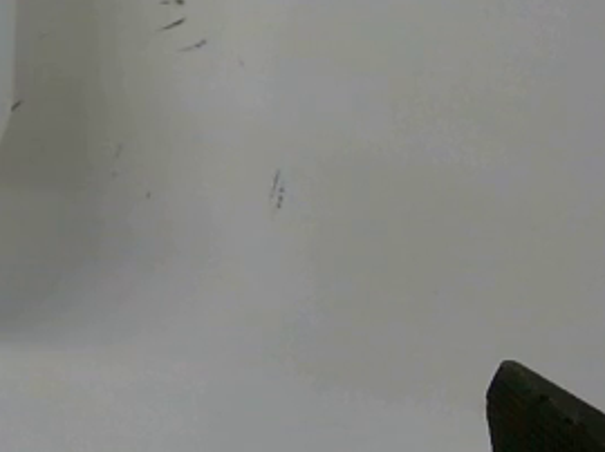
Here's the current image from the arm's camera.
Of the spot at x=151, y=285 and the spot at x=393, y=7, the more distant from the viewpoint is the spot at x=393, y=7.
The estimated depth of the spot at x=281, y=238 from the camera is 38.4 cm.
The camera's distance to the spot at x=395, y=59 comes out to 42.2 cm.
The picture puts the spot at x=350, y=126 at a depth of 40.6 cm.
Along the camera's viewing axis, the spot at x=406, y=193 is 40.6 cm out.
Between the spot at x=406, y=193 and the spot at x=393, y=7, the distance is 9.2 cm.
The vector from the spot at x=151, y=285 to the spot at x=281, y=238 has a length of 6.0 cm.
